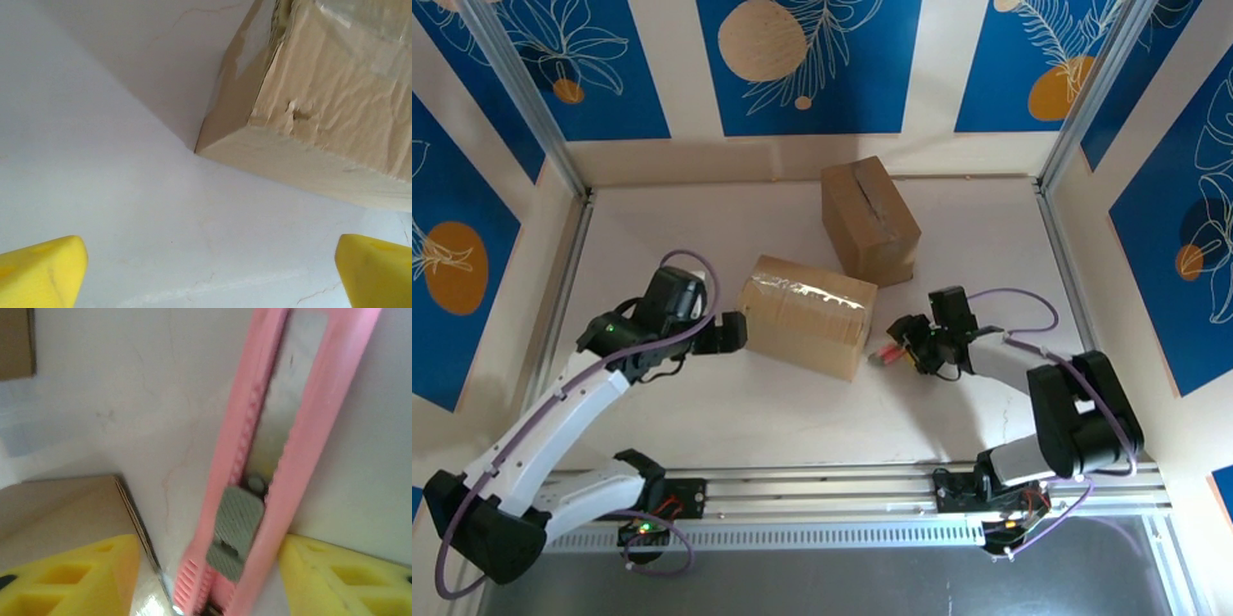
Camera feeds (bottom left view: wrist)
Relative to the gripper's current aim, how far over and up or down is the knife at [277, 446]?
Right 19 millimetres; up 39 millimetres.
